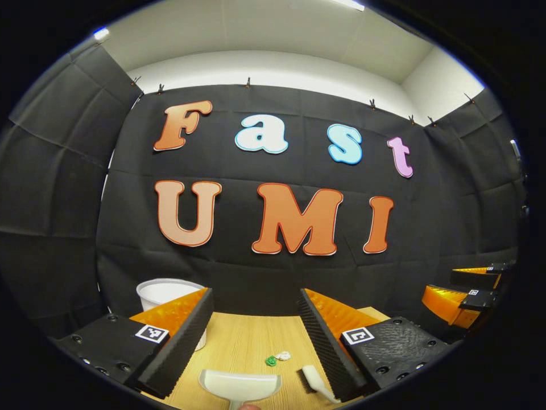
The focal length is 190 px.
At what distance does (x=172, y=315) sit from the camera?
0.075 m

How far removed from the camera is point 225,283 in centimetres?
30.9

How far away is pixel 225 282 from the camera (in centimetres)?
30.9

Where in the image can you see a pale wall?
(279, 72)

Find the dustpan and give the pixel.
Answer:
(239, 385)

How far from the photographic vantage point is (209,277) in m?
0.308

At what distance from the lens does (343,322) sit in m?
0.076

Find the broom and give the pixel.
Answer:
[313,380]

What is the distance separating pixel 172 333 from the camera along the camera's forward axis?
0.181 feet
